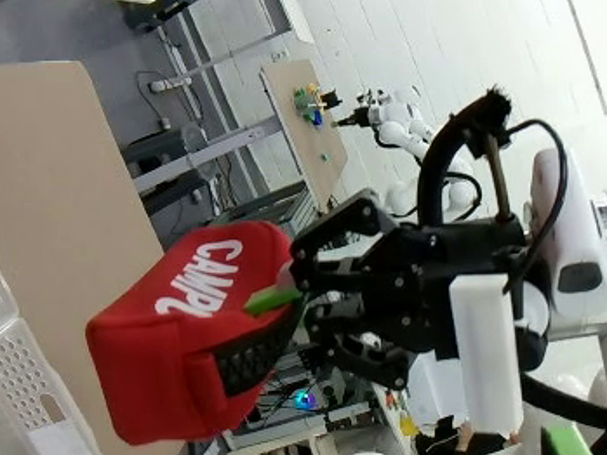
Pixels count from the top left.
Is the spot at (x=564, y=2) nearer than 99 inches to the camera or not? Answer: no
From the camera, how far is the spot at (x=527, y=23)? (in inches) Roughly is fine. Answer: about 142 inches
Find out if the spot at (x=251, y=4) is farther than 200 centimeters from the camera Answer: yes
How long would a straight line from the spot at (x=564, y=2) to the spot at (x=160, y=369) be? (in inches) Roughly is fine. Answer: about 154 inches
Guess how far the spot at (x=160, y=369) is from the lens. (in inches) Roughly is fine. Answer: about 12 inches
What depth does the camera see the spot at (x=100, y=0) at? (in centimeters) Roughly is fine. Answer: about 320 centimeters
